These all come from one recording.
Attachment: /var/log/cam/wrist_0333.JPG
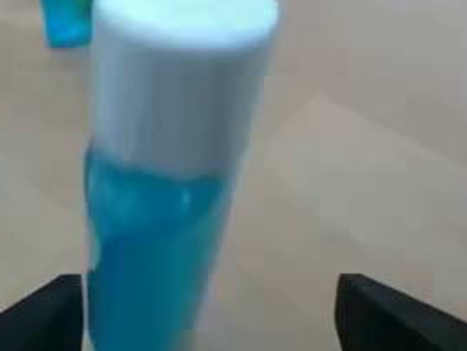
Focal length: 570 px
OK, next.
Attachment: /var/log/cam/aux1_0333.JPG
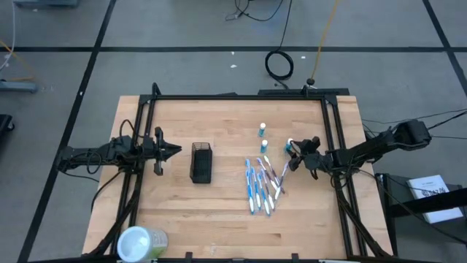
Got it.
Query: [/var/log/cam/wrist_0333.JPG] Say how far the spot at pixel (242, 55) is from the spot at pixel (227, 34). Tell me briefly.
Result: ~0.3 cm
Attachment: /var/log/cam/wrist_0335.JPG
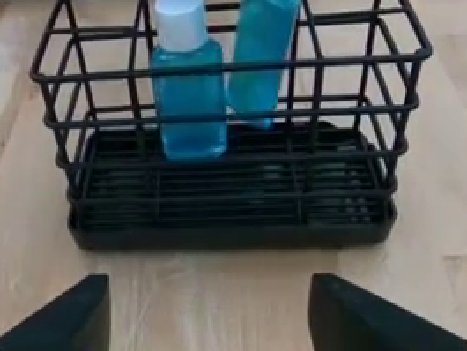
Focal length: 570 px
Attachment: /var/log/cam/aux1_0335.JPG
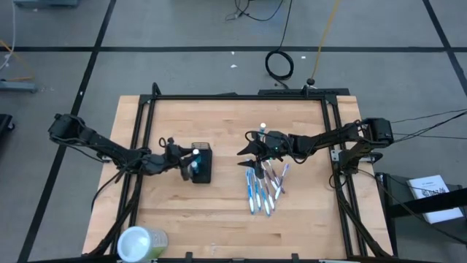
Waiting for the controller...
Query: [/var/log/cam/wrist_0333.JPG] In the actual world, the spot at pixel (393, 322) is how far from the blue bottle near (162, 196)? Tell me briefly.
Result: approx 3.9 cm
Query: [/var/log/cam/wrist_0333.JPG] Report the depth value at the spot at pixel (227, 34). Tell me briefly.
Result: 6.7 cm.
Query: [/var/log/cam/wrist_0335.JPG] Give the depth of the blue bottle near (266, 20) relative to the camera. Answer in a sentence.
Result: The blue bottle near (266, 20) sits about 23.6 cm away.
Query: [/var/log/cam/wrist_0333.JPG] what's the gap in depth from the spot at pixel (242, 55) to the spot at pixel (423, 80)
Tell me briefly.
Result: by 14.7 cm
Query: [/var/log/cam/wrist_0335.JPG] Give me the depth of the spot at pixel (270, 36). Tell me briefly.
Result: Approximately 23.9 cm.
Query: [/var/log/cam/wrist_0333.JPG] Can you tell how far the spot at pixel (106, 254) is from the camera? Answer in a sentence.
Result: That's 8.7 cm.
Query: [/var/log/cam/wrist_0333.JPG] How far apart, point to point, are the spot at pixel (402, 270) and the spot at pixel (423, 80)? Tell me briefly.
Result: 8.7 cm
